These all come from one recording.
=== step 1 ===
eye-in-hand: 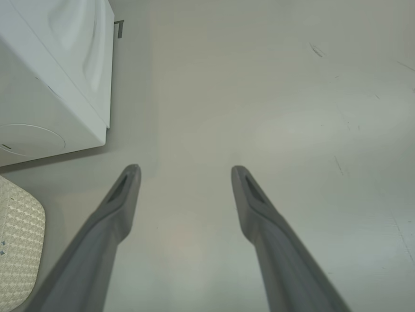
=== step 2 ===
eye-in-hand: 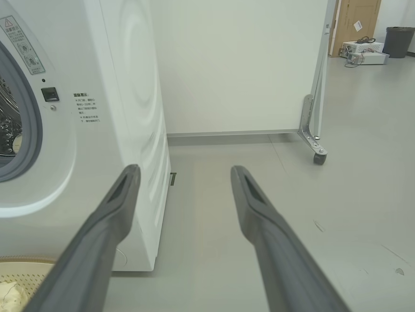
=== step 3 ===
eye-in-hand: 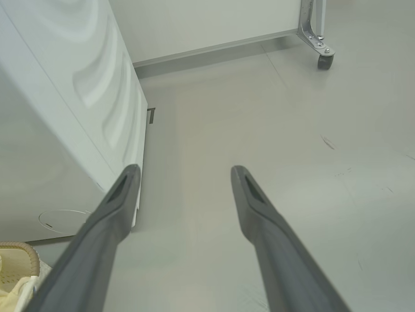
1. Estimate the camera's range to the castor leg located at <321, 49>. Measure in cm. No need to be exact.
79 cm
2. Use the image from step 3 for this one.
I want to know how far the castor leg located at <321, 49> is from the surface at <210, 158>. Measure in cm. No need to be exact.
52 cm
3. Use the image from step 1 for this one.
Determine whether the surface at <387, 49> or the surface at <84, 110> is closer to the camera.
The surface at <84, 110>
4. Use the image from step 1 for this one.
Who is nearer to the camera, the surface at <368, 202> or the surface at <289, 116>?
The surface at <368, 202>
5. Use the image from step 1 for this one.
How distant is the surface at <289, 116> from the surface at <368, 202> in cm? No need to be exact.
19 cm
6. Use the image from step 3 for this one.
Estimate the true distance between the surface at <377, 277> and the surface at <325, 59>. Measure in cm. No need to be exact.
64 cm
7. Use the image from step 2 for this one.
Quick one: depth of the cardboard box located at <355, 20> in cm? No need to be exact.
293 cm
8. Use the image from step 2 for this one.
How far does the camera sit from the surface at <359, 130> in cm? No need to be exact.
125 cm
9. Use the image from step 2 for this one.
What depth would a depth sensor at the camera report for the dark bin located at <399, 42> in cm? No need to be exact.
286 cm
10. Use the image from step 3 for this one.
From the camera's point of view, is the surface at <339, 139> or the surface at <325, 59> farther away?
The surface at <325, 59>
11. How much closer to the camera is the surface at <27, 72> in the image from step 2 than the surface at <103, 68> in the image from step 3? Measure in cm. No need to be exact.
13 cm
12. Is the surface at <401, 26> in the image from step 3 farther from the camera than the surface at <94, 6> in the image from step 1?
Yes
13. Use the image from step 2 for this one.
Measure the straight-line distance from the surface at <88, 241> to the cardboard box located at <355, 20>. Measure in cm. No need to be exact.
371 cm
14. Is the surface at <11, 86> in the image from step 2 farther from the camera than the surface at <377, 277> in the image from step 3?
No
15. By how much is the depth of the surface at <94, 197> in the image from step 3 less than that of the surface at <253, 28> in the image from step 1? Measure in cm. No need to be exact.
25 cm
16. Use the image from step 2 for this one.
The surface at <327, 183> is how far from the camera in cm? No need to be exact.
89 cm
